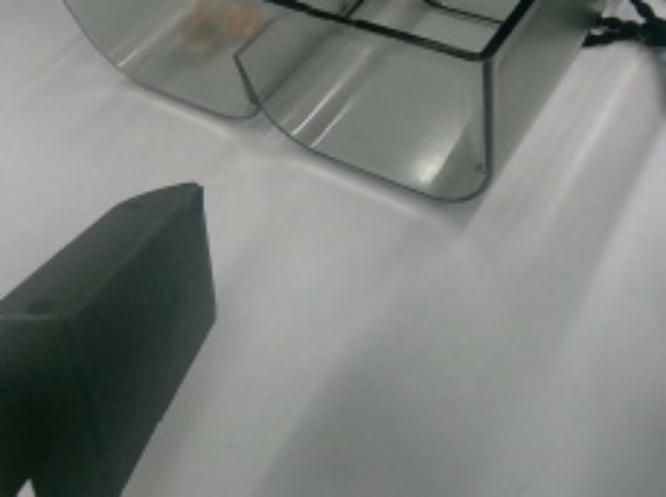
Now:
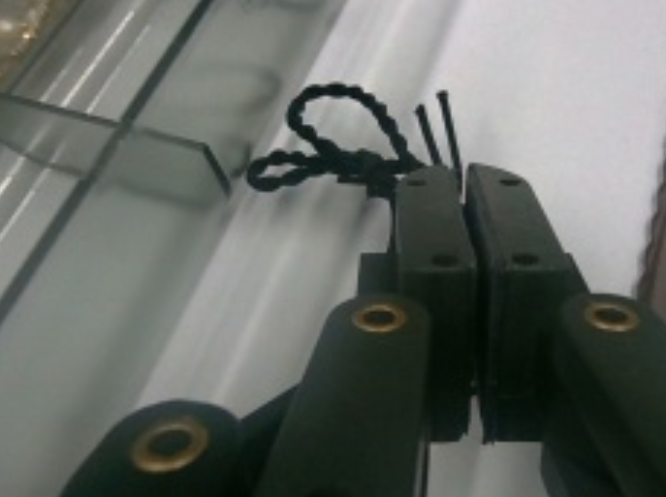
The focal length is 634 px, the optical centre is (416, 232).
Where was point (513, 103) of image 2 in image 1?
out of view
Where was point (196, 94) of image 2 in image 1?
out of view
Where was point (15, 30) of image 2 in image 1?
out of view
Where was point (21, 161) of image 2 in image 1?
out of view
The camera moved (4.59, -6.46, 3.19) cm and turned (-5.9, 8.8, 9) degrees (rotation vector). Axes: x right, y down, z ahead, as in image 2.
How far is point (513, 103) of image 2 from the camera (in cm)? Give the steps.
In image 1: out of view, so can't triangulate
Depth by eye ≈ 14.0 cm
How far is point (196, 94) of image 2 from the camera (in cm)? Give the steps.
In image 1: out of view, so can't triangulate
Depth by eye ≈ 9.9 cm
